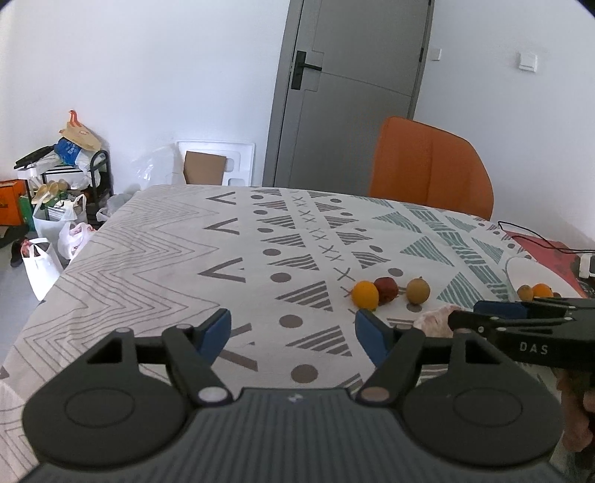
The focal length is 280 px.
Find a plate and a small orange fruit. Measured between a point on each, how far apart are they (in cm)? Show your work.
Plate: pixel (523, 270), depth ~ 29.5 cm
Small orange fruit: pixel (364, 294), depth ~ 23.3 cm
Offset across the image ~ 26.6 cm
Depth offset = 29.5 - 23.3 = 6.2 cm
Distance = sqrt(offset across the image**2 + depth offset**2) = sqrt(26.6**2 + 6.2**2) = 27.3 cm
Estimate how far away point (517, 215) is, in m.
0.82
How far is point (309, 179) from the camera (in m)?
1.66
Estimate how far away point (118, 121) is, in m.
1.26
